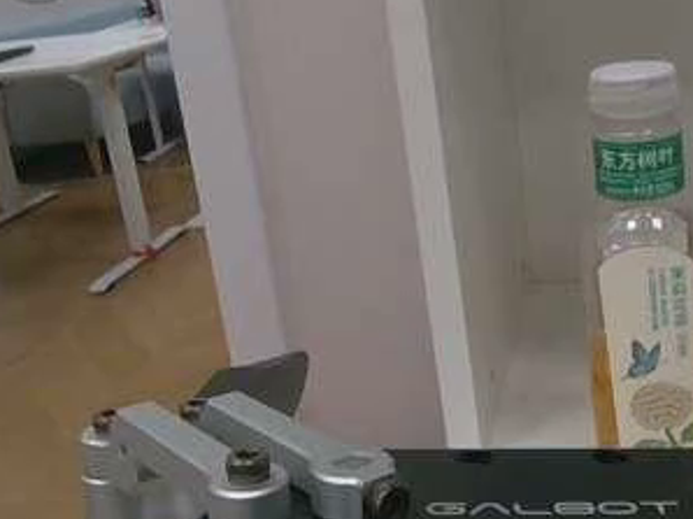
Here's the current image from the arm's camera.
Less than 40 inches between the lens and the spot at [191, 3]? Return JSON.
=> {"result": true}
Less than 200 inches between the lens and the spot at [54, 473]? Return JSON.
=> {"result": true}
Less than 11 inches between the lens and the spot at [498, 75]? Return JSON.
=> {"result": false}
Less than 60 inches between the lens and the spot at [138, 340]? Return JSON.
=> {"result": false}
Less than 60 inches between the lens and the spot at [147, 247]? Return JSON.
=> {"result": false}
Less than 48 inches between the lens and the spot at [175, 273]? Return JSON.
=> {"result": false}
